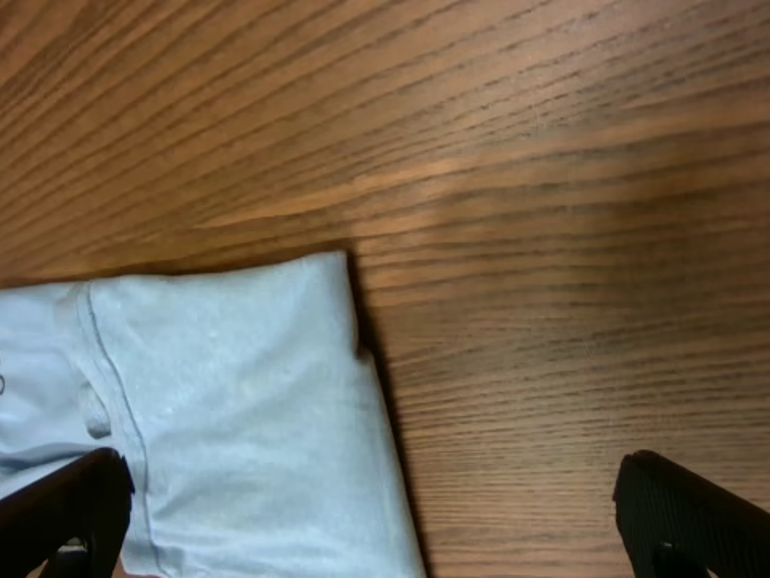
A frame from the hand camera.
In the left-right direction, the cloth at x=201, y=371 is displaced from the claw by 8 centimetres to the left.
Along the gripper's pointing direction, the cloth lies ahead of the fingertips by 13 centimetres.
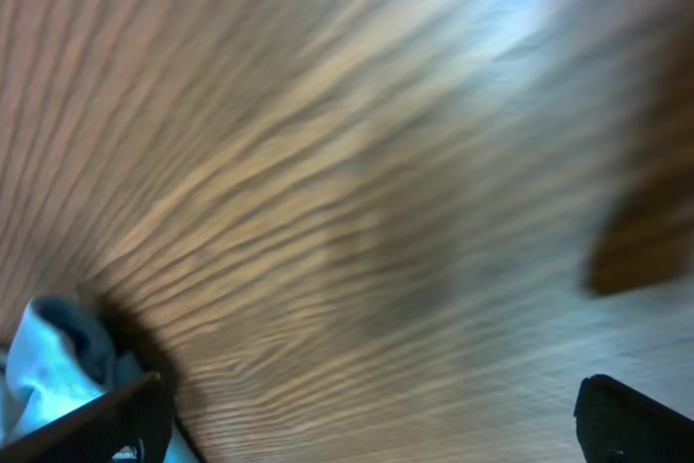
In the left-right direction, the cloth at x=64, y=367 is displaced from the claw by 14 centimetres to the left.
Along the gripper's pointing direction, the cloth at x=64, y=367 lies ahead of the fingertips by 7 centimetres.
